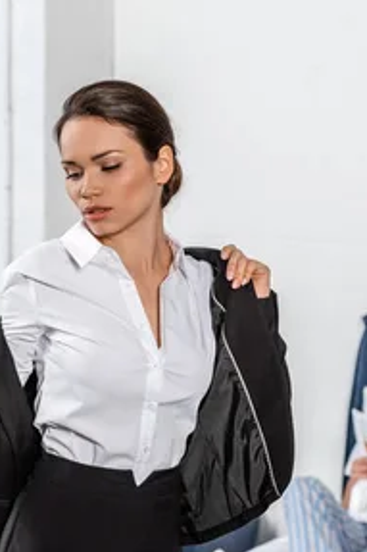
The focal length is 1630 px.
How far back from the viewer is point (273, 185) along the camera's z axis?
4.57 m

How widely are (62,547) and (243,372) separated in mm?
356

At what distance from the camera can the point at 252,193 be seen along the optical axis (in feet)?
15.1

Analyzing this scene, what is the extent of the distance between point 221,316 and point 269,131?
7.52 feet

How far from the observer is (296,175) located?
4542 millimetres

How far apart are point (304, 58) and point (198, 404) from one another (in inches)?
92.7

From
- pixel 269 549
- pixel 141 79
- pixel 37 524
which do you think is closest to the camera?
pixel 37 524

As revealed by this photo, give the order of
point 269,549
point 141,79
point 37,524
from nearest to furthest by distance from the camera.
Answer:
point 37,524 → point 269,549 → point 141,79

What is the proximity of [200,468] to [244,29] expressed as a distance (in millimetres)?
2470

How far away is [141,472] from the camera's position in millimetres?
2220

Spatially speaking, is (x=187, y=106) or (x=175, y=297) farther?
(x=187, y=106)

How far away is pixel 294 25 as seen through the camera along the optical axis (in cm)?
452

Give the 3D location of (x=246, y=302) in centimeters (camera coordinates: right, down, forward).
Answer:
(9, 4, 233)

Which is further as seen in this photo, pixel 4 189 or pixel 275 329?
pixel 4 189

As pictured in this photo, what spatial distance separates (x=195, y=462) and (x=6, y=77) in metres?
2.39

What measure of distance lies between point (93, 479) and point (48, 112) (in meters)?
2.43

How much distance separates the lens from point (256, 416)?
7.64ft

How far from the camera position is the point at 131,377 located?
219 centimetres

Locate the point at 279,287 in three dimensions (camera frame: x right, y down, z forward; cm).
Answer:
(27, 3, 457)

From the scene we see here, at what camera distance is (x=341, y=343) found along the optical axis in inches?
177

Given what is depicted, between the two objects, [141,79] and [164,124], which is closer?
[164,124]

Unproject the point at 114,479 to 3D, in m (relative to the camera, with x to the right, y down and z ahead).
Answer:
(-0.09, 0.28, 2.20)

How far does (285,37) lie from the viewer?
453 centimetres
